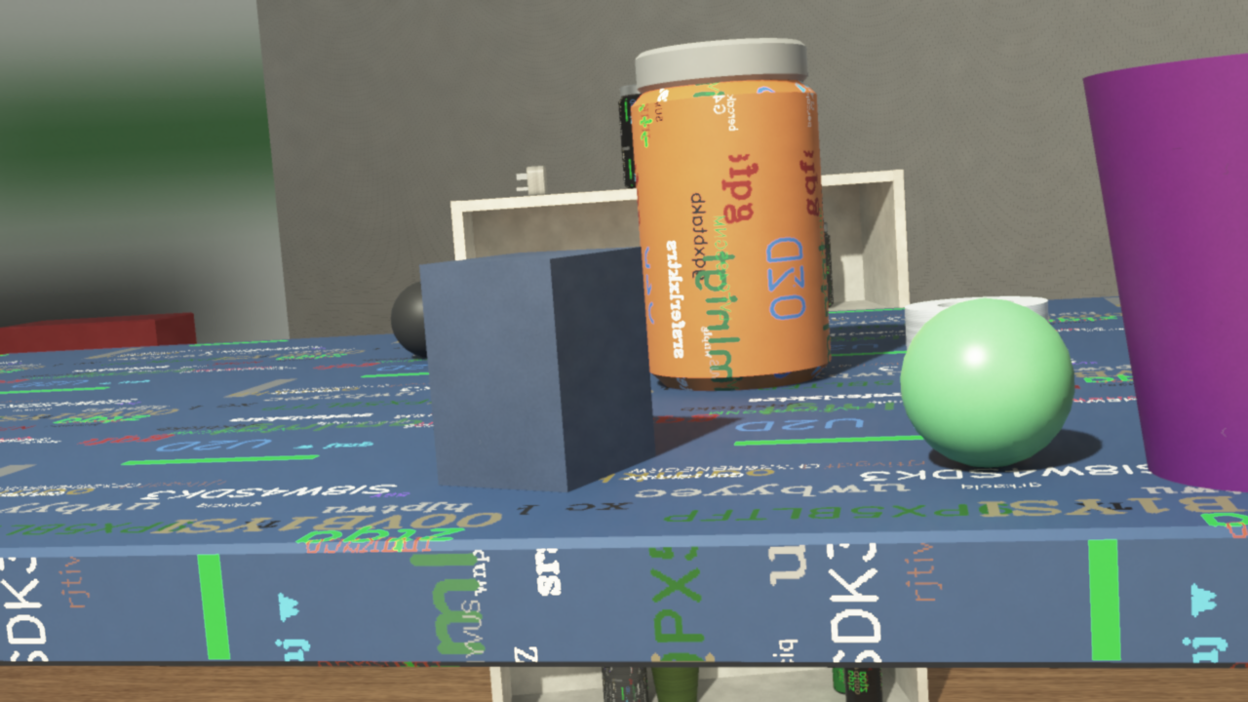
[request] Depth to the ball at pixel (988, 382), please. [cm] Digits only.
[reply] 32.8
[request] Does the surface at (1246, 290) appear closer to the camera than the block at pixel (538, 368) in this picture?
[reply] Yes
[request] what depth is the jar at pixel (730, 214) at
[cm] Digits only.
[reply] 50.1
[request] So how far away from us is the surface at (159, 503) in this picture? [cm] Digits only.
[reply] 37.9
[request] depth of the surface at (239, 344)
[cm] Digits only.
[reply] 86.4
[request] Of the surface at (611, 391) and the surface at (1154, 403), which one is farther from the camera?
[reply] surface at (611, 391)
